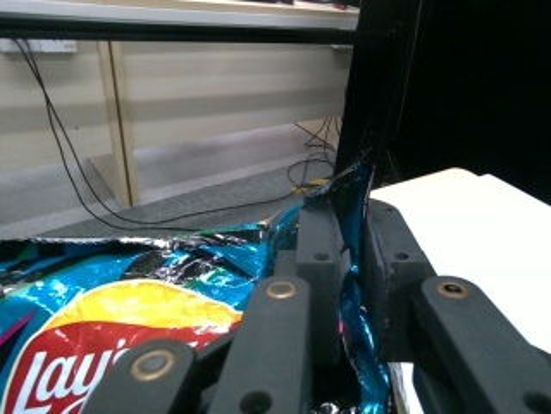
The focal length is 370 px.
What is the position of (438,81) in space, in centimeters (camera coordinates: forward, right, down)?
(136.1, 61.9, -47.5)

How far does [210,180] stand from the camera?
1713 millimetres

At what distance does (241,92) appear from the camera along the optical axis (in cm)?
152.8

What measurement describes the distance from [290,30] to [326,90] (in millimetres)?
836

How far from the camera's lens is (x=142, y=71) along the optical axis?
1253 mm

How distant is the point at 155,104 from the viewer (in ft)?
4.395

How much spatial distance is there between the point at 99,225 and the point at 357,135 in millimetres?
1019

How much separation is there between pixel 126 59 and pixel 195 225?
1.988 ft

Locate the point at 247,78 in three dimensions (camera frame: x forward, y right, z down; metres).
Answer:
(1.507, -0.110, -0.514)

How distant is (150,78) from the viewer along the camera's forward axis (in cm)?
128.1

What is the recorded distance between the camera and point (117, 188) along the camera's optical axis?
1454 millimetres

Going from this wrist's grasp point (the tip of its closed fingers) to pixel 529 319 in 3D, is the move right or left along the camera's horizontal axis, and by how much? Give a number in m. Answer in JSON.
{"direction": "right", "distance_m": 0.214}

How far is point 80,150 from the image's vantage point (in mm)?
1262

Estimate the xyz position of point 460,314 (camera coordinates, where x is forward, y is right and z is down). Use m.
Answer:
(0.060, 0.031, 0.018)

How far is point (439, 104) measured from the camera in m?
1.370

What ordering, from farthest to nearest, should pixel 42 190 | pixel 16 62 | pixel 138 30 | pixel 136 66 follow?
pixel 42 190 → pixel 136 66 → pixel 16 62 → pixel 138 30

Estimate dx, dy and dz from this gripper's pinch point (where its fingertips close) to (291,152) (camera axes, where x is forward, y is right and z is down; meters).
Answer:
(1.877, 0.071, -0.295)

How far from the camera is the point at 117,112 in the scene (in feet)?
4.179

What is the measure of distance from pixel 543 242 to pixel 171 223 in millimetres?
1240

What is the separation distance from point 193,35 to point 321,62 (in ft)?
3.096

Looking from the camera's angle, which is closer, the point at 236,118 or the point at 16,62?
the point at 16,62

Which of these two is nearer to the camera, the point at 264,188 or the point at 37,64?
the point at 37,64

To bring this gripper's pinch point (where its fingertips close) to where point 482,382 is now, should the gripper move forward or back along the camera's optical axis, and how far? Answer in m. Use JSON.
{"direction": "back", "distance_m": 0.064}

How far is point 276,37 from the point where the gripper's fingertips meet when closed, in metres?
1.003

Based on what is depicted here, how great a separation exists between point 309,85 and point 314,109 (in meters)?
0.139

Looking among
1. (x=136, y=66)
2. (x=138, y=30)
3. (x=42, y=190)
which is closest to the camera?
(x=138, y=30)

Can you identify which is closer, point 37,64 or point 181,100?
point 37,64
